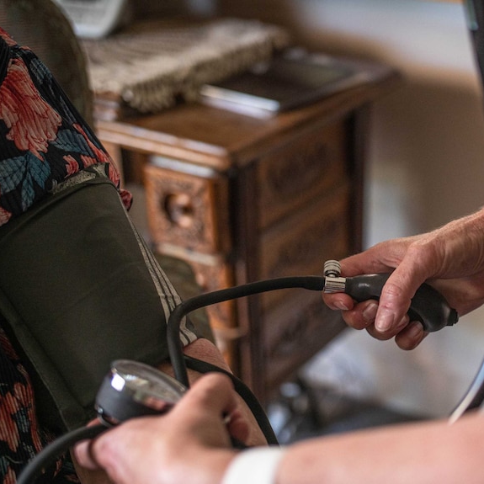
1. Tell me the distance from the viewpoint to the pressure gauge dial. Give it in millimeters.
Its depth is about 732 millimetres.
